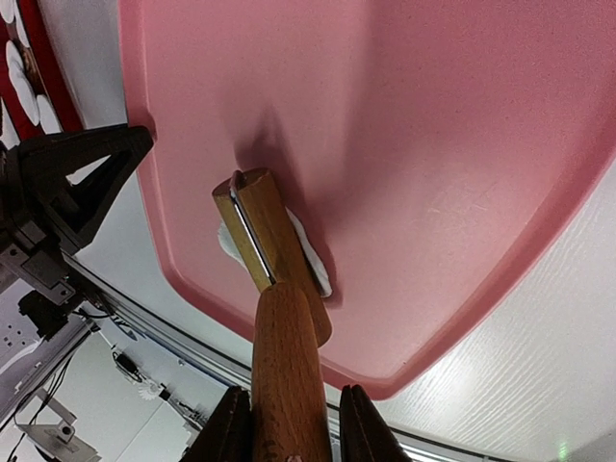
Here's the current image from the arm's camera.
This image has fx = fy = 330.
Looking through the camera, the roller seen at column 279, row 289 is about 142 mm away.
The segment joining the spot at column 199, row 92 and the roller seen at column 279, row 289 has a length of 104 mm.
Relative to the camera, the spot at column 574, row 283 sits at a depth of 113 mm.
Along the camera's viewing axis, the tray seen at column 452, row 144 is 110 mm out.
